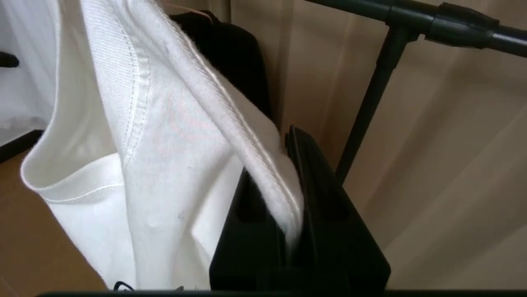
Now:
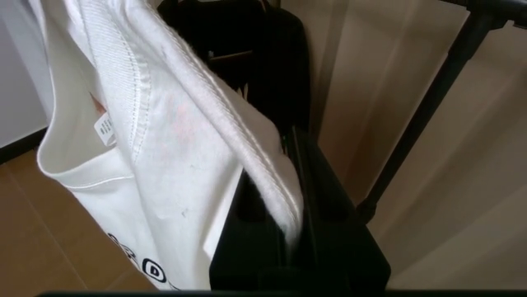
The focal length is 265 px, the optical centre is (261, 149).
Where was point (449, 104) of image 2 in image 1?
[392, 105]
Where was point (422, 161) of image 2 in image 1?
[375, 158]
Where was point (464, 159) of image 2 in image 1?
[411, 154]
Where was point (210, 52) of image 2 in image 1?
hidden
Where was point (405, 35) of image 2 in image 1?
[348, 43]
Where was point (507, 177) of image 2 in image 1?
[447, 167]
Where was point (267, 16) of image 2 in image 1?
[217, 30]
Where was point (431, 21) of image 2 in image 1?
[368, 30]
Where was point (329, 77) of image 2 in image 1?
[284, 85]
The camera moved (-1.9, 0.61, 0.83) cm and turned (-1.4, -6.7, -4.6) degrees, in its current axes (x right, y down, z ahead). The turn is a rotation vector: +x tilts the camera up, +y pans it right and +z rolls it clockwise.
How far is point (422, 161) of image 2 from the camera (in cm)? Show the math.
In image 1: (375, 158)
Lens distortion: small
With the camera's turn undone = (375, 158) rotated by (1.4, 6.7, 4.6) degrees = (413, 163)
Parallax in x = 413 - 422 = -9 px, too small to triangulate
Depth by eye ~ 65.0 cm
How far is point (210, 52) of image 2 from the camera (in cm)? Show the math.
In image 1: hidden, so can't triangulate
Depth by eye ~ 54.6 cm
